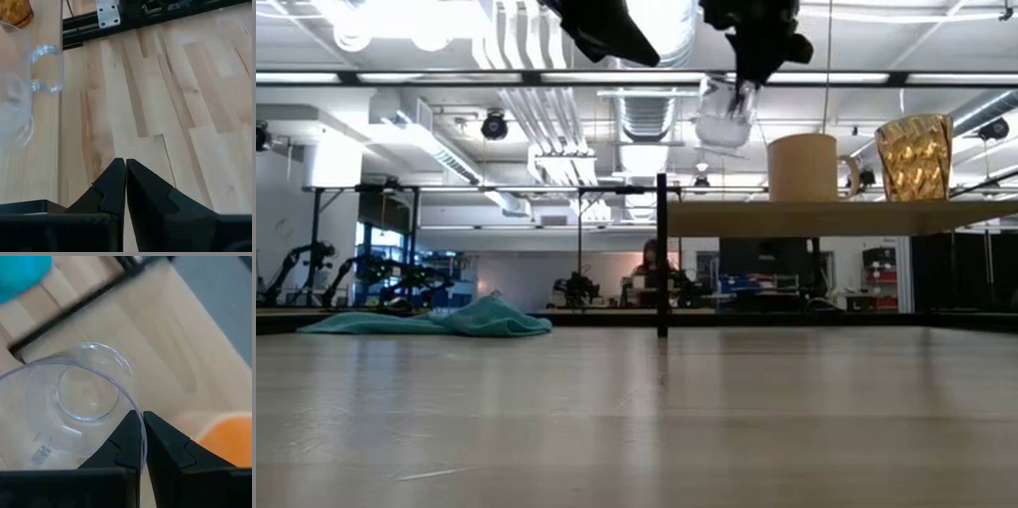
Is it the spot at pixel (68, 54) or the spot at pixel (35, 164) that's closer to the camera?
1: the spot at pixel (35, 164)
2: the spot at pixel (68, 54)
1
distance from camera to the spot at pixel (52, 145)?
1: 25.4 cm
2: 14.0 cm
1
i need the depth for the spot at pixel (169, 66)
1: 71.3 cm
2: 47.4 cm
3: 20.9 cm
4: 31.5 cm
2
